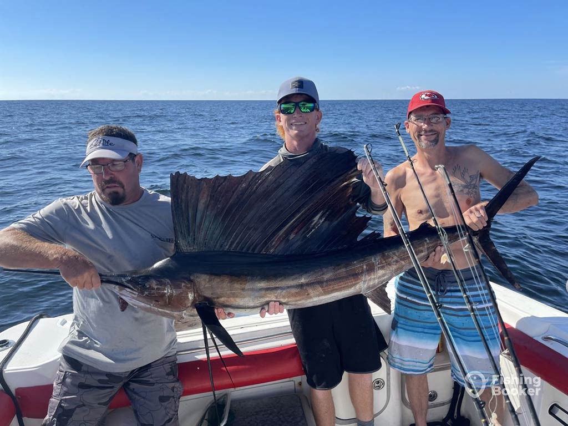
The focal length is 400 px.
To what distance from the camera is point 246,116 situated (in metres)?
44.1

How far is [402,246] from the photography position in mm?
1906

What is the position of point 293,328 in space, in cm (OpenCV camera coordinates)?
(5, 62, 212)

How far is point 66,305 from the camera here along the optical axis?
4.95 m

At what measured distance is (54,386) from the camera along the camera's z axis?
1876 millimetres

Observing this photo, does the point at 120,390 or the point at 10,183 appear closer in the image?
the point at 120,390

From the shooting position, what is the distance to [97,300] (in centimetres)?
188

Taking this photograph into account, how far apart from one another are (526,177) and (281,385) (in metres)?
9.36

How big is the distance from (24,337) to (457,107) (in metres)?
74.4

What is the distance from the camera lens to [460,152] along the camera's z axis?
8.11 ft

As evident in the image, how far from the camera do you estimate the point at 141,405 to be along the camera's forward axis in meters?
1.89

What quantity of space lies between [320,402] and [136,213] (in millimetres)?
1391

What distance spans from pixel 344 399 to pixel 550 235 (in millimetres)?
5733

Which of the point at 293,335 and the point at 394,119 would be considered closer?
the point at 293,335

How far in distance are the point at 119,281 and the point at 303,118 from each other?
1.21m

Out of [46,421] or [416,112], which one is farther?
[416,112]

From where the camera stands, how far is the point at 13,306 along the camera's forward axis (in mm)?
4848

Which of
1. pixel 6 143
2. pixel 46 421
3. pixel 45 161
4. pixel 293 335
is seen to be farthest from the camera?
pixel 6 143

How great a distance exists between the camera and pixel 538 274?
210 inches

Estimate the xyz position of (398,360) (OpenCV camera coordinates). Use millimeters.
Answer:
(653, 840, 2262)

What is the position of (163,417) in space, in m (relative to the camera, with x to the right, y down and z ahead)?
(-0.57, 0.97, 1.89)

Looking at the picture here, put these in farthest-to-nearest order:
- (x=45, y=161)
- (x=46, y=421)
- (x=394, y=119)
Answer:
1. (x=394, y=119)
2. (x=45, y=161)
3. (x=46, y=421)

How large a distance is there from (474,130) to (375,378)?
23.7 m
